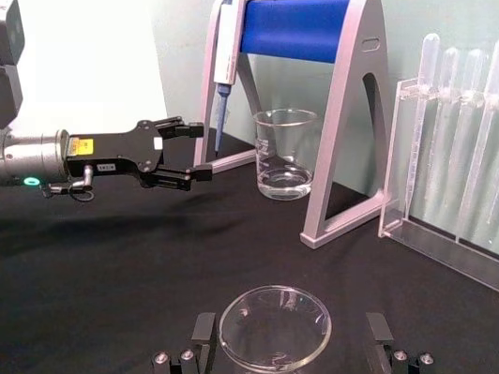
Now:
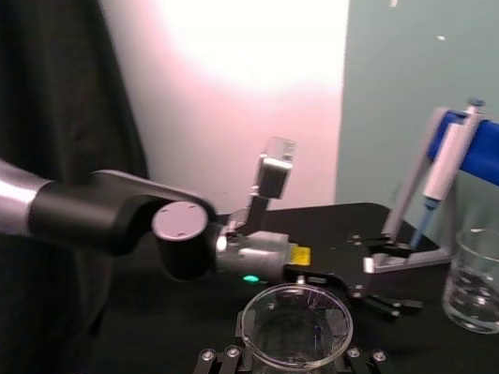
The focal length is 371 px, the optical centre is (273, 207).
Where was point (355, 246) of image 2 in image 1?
[144, 130]
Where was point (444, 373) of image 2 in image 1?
[256, 234]
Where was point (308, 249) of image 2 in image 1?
[90, 140]
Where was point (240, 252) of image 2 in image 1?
[6, 152]
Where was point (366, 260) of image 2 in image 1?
[155, 139]
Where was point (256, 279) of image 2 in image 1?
[39, 182]
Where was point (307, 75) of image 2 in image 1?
[103, 2]
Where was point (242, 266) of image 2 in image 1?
[14, 168]
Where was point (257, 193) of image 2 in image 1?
out of view
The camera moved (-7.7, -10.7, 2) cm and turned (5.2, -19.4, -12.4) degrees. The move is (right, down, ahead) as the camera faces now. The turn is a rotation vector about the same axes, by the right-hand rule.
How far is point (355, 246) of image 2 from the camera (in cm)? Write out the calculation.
Same point in image 1: (144, 130)
Lens distortion: small
Without the rotation = (144, 130) rotated by (-5.2, 19.4, 12.4) degrees = (289, 156)
Disparity in y = 156 − 246 = -90 px
Pixels from centre = 156 − 207 = -51 px
Depth = (focal length × move down − pixels from centre × move ahead) ÷ disparity = (371 × (-10.7) − (-51) × 2) ÷ (-90) = (-3969.7 − (-102)) ÷ (-90) = -3867.7 ÷ (-90) = 43.0 cm
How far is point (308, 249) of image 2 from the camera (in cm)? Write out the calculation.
Same point in image 1: (90, 140)
Lens distortion: small
Without the rotation = (90, 140) rotated by (-5.2, 19.4, 12.4) degrees = (242, 158)
Disparity in y = 158 − 249 = -91 px
Pixels from centre = 158 − 207 = -49 px
Depth = (focal length × move down − pixels from centre × move ahead) ÷ disparity = (371 × (-10.7) − (-49) × 2) ÷ (-91) = (-3969.7 − (-98)) ÷ (-91) = -3871.7 ÷ (-91) = 42.5 cm
